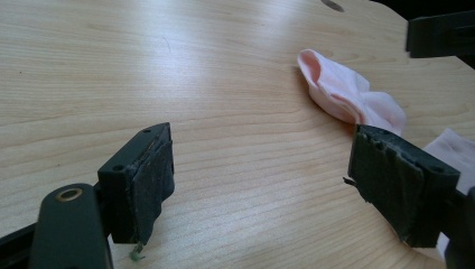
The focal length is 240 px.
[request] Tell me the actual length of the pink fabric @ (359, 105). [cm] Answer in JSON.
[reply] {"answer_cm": 9.6}
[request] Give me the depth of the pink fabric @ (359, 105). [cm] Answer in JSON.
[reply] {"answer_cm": 18.9}
